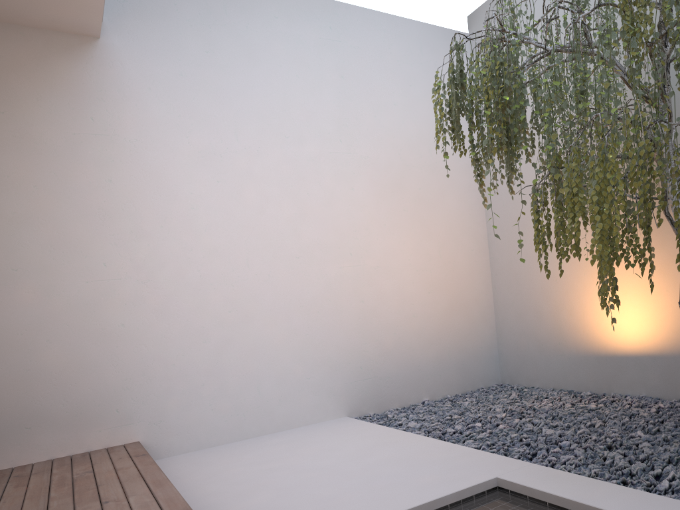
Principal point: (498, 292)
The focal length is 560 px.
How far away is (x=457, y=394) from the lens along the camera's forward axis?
4.79 meters

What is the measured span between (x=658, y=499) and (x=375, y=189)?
10.9 ft

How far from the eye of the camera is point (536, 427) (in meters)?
3.37

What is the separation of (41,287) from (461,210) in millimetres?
2960

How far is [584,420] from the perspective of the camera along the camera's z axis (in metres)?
3.37

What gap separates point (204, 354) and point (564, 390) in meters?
2.60

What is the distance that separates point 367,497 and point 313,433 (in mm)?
1540

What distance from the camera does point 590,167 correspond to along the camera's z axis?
82.6 inches

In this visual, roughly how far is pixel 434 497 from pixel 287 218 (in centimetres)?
258

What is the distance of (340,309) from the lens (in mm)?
4207

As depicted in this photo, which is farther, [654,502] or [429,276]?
[429,276]

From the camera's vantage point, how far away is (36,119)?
3.18 metres

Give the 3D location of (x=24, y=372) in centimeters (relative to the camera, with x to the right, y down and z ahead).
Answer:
(-260, 44, 308)

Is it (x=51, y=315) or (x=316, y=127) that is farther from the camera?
(x=316, y=127)

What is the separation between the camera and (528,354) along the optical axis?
476cm

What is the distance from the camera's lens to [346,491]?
241 centimetres

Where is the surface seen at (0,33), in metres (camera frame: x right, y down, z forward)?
(-2.79, -1.44, 3.11)

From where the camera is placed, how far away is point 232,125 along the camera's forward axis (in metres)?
3.82

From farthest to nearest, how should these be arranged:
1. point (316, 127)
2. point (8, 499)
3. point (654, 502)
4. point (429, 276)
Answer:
point (429, 276)
point (316, 127)
point (8, 499)
point (654, 502)

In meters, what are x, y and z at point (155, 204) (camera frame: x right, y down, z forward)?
(-2.16, -0.56, 3.51)

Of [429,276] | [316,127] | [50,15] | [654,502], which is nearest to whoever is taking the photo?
[654,502]

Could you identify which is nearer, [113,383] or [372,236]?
[113,383]

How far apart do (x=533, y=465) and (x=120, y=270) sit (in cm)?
277
